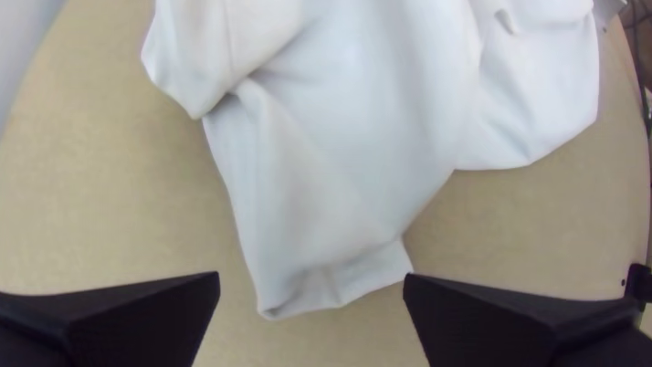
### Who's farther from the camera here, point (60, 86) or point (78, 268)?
point (60, 86)

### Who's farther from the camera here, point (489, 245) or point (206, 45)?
point (489, 245)

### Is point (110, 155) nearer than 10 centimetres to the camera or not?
No.

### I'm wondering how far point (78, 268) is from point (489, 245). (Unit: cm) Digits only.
33.0

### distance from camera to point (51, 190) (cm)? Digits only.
21.6

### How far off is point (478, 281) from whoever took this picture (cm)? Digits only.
19.6

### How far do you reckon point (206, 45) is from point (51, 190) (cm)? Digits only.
23.2

